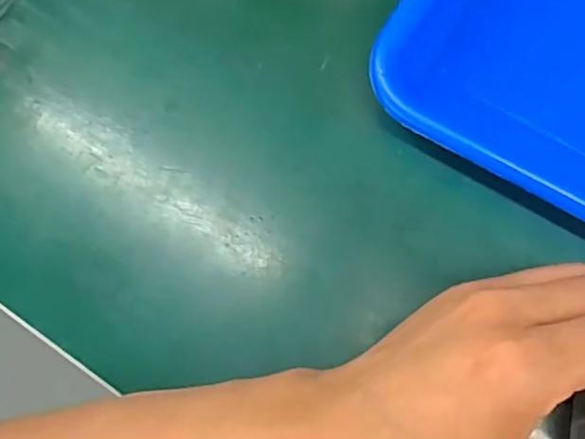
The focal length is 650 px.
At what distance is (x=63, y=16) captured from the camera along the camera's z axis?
0.33 metres

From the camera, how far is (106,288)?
292mm

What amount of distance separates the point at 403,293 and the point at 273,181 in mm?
77

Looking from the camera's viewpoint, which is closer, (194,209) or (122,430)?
(122,430)

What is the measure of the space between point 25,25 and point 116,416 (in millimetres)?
201

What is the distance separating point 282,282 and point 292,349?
0.03m

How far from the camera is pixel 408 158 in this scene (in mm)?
282

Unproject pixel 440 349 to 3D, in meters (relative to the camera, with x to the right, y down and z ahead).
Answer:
(0.046, 0.040, 0.197)

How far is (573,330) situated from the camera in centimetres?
18.3

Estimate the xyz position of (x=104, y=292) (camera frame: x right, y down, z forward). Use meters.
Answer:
(-0.081, 0.031, 0.291)

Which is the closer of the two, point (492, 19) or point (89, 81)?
point (492, 19)

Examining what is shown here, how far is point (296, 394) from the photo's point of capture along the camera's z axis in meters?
0.23

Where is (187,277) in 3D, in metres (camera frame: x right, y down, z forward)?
(-0.045, 0.025, 0.288)

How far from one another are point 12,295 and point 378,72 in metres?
0.19

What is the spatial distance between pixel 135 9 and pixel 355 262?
6.62 inches

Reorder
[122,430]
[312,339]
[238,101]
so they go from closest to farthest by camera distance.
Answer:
[122,430] < [312,339] < [238,101]

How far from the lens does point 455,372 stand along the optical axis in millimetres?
188

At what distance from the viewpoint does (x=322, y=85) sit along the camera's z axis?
297 millimetres

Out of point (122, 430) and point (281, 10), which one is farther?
point (281, 10)

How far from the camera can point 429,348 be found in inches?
7.92

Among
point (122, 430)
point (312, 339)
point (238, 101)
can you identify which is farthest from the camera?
point (238, 101)

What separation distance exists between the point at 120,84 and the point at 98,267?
8.9 centimetres

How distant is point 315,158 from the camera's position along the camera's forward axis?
0.29 metres
